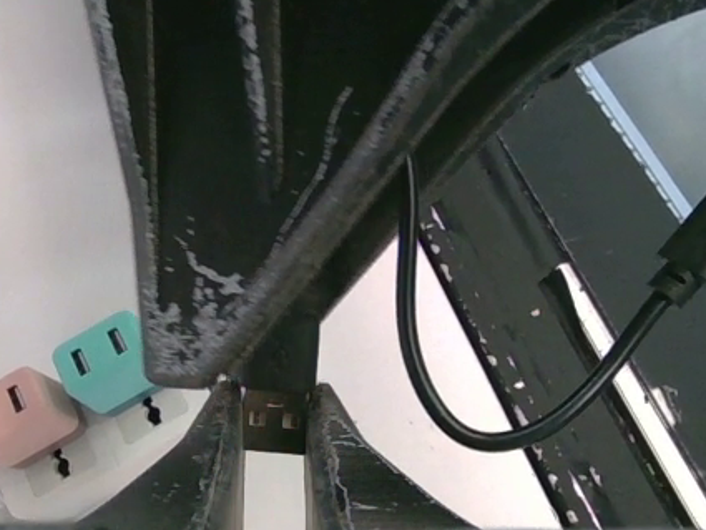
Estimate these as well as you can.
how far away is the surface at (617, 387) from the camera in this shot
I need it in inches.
13.7 inches.
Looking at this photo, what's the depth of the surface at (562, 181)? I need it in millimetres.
394 millimetres.
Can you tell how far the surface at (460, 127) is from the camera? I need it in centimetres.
12.2 centimetres.
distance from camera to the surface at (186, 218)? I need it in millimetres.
108 millimetres.
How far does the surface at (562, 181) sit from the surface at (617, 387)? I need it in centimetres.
11.3 centimetres.
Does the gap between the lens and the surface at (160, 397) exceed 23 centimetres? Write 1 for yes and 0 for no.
1
